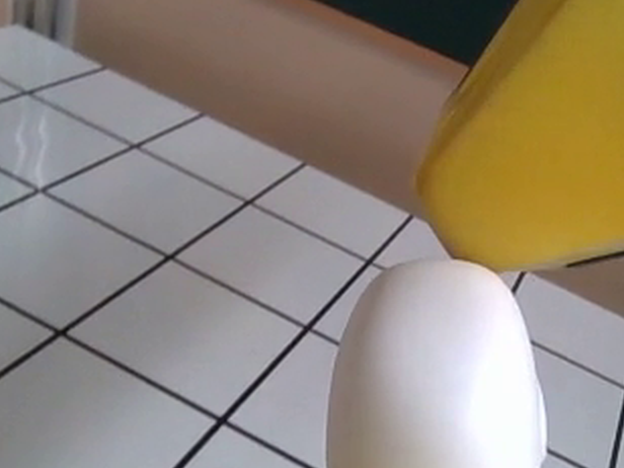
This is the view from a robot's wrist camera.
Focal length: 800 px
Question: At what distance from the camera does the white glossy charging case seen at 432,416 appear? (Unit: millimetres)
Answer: 67 millimetres.

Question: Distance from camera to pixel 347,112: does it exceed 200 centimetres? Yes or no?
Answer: No.

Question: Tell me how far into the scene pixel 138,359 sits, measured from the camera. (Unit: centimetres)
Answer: 43.3 centimetres.

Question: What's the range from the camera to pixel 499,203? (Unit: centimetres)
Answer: 9.6 centimetres.

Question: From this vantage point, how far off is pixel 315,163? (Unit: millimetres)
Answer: 741 millimetres.

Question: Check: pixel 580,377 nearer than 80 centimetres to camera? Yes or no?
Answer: Yes.

